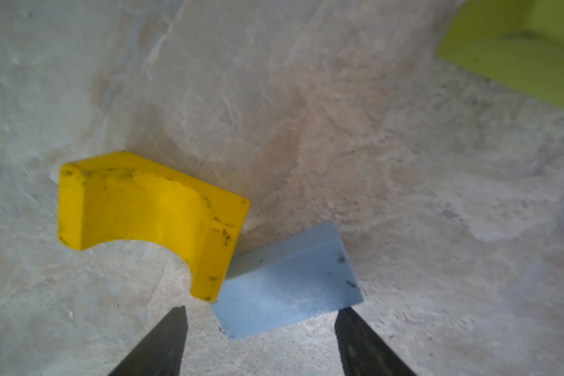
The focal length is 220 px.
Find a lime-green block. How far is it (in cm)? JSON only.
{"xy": [521, 47], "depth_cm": 5.4}
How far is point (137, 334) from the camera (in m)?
0.127
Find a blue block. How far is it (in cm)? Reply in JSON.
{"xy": [288, 288], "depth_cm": 8.9}
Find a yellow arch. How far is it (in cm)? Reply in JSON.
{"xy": [147, 212], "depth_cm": 8.8}
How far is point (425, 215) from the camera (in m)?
0.088
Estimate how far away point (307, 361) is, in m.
0.118
